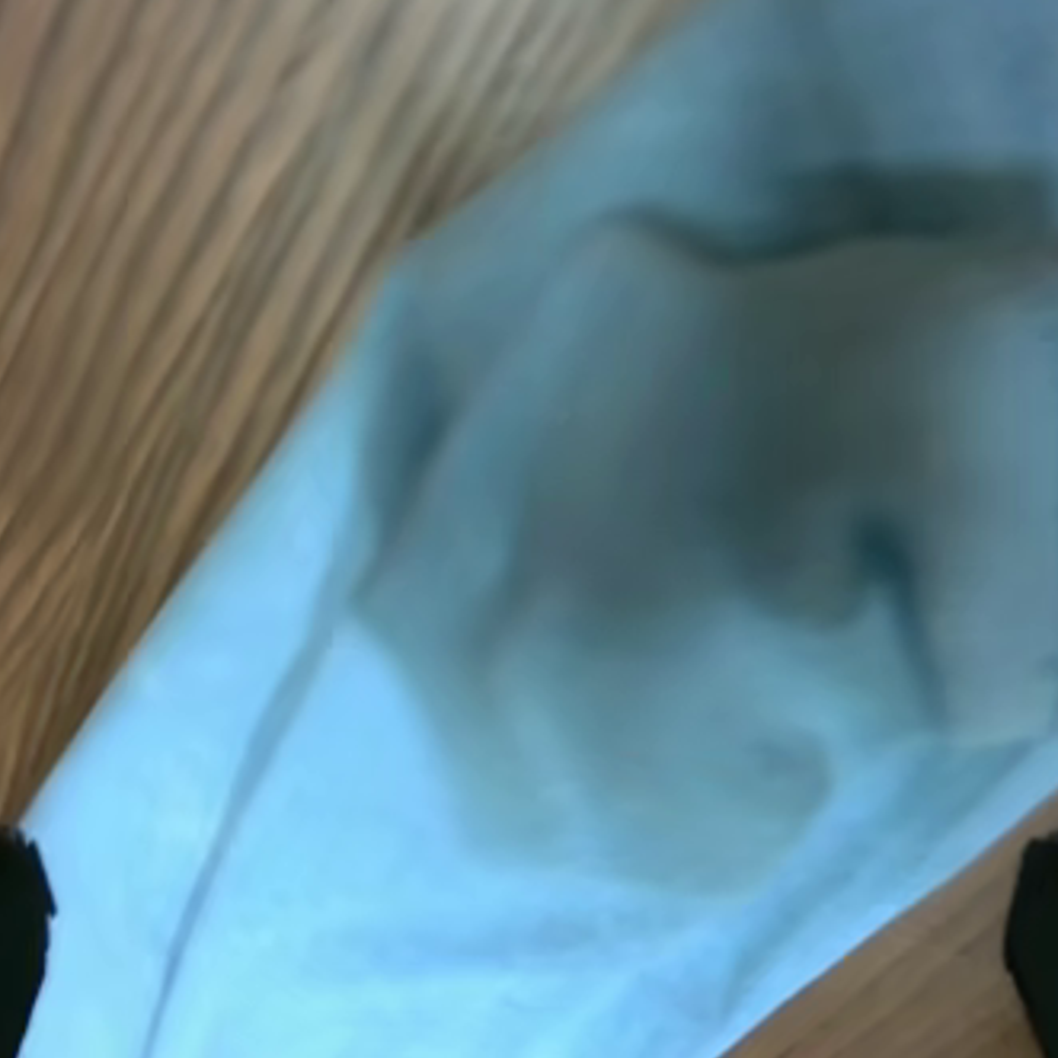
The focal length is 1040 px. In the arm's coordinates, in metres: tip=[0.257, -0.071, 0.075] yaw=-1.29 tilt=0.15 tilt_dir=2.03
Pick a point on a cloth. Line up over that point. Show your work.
Cloth: pixel (861, 439)
Spot straight below the gripper: (581, 617)
Gap right in the image: about 0.030 m
Gap up in the image: about 0.030 m
Image right, in the arm's axes = (cos(yaw), sin(yaw)) = (cos(-1.29), sin(-1.29)) = (0.277, -0.961)
Image up, in the arm's axes = (-sin(yaw), cos(yaw)) = (0.961, 0.277)
Move = gap right * image right + gap up * image up = 0.030 * (0.277, -0.961) + 0.030 * (0.961, 0.277) = (0.037, -0.021) m
Target = tip + move = (0.257, -0.071) + (0.037, -0.021) = (0.294, -0.092) m
Distance to move = sqrt(0.037^2 + (-0.021)^2) = 0.043 m
Already lined up (within 0.02 m)? 0.043 >= 0.02, so no
